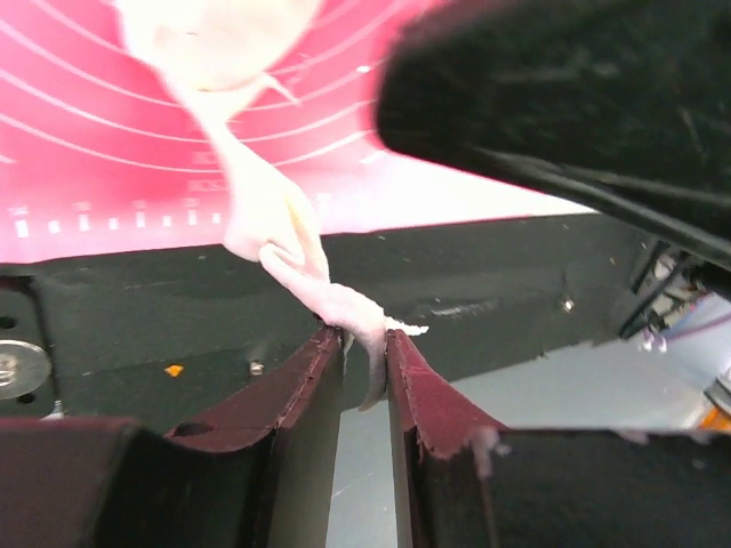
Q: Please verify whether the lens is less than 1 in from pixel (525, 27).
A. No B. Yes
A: A
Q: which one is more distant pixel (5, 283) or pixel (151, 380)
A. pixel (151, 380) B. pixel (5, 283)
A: A
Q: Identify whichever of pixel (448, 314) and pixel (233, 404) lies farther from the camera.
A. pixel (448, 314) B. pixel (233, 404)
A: A
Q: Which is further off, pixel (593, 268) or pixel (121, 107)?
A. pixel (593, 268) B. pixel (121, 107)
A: A
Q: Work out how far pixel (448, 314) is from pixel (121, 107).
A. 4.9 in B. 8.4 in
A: B
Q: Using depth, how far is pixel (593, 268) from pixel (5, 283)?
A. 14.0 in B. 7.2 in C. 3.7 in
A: A
